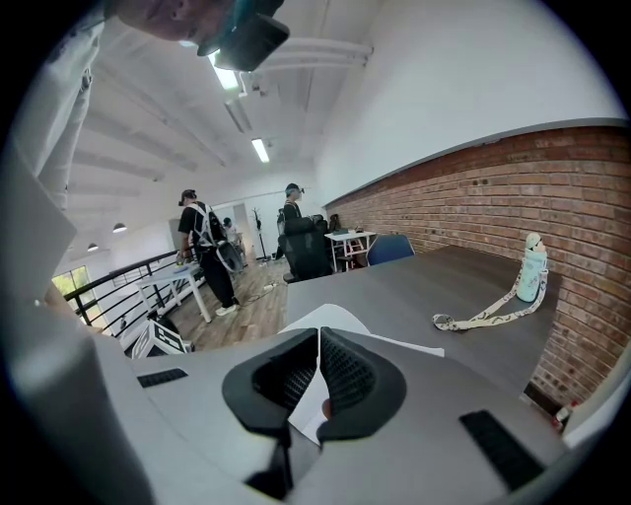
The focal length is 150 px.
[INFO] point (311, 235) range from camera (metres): 1.82
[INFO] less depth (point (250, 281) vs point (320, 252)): point (320, 252)
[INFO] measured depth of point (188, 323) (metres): 1.93
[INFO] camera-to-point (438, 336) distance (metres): 0.31
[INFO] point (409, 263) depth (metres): 0.82
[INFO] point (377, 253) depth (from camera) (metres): 1.49
